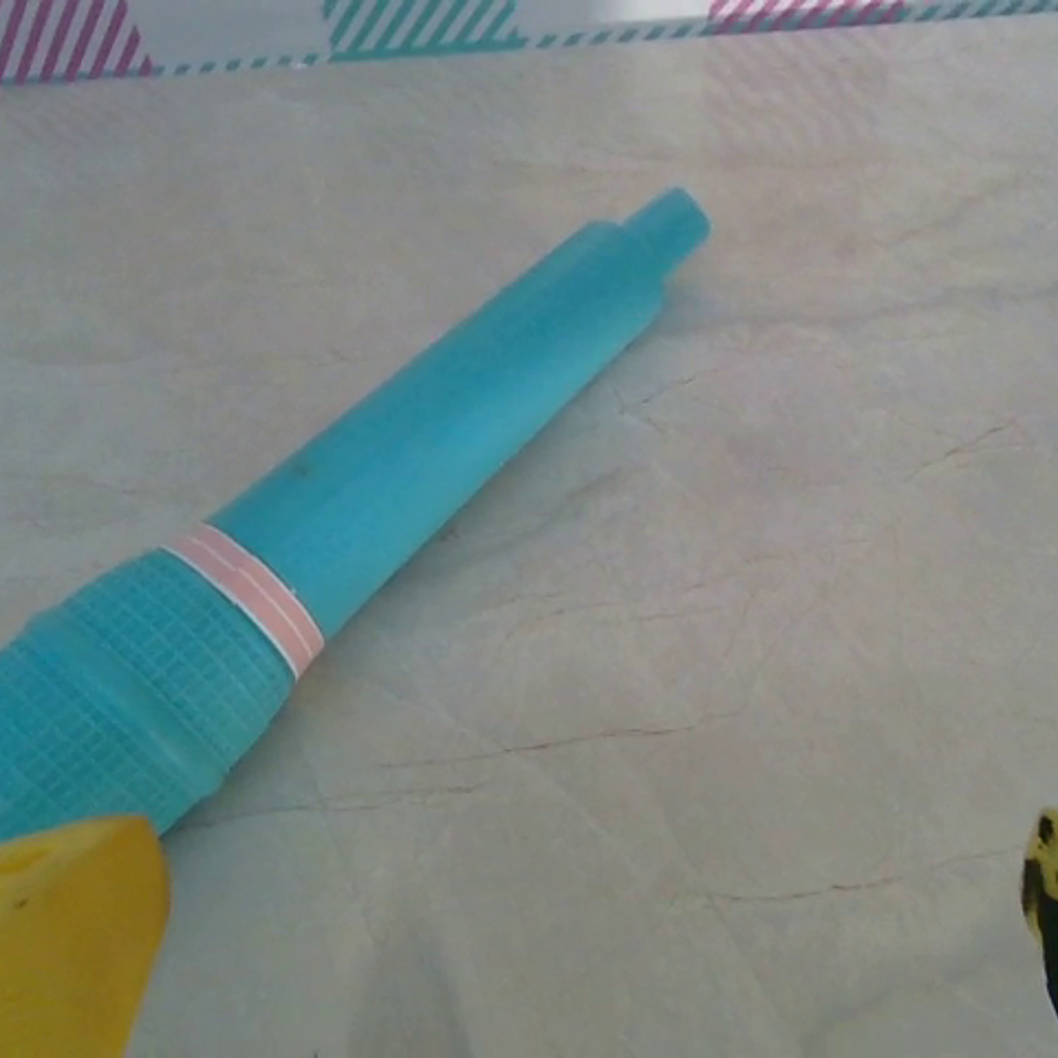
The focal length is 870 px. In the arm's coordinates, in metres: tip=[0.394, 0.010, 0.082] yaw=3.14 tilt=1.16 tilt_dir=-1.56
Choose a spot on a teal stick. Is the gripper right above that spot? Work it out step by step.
Teal stick: pixel (325, 530)
Where the gripper would land: (612, 1000)
Offset right in the picture ~ -0.053 m
Offset up in the picture ~ 0.077 m
Picture right, in the arm's axes = (cos(yaw), sin(yaw)) = (cos(3.14), sin(3.14)) = (-1.000, 0.002)
Picture up, in the arm's axes = (-sin(yaw), cos(yaw)) = (-0.002, -1.000)
Move = offset right * picture right + offset up * picture up = -0.053 * (-1.000, 0.002) + 0.077 * (-0.002, -1.000) = (0.053, -0.077) m
Goal = tip + move = (0.394, 0.010) + (0.053, -0.077) = (0.447, -0.067) m
Distance to move = sqrt(0.053**2 + (-0.077)**2) = 0.093 m
Lined up (within 0.02 m)? 0.093 >= 0.02, so no
